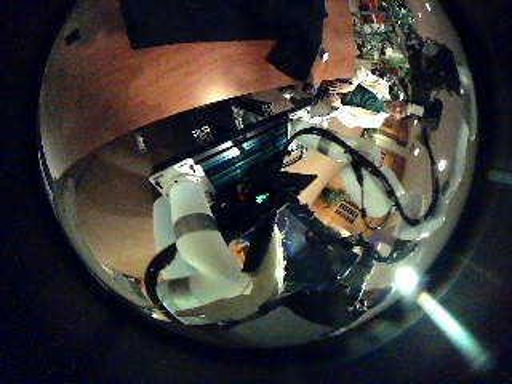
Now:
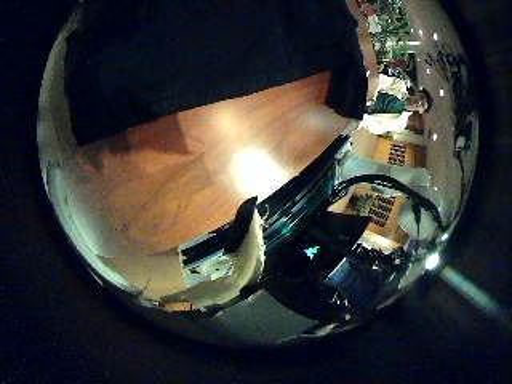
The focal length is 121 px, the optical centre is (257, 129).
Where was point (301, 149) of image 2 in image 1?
[241, 79]
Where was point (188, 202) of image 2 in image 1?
[172, 85]
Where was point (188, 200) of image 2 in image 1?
[172, 84]
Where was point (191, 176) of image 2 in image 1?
[178, 71]
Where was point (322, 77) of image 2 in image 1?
[264, 43]
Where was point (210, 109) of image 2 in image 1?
[194, 45]
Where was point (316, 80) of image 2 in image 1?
[258, 43]
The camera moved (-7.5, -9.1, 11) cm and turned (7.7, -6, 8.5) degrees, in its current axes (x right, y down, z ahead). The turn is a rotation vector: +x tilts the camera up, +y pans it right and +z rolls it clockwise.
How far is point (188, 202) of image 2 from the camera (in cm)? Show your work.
Same point in image 1: (172, 85)
Lens distortion: too large to triangulate
Estimated depth: about 8.2 cm
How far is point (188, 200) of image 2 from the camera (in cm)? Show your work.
Same point in image 1: (172, 84)
Lens distortion: too large to triangulate
Estimated depth: about 8.2 cm
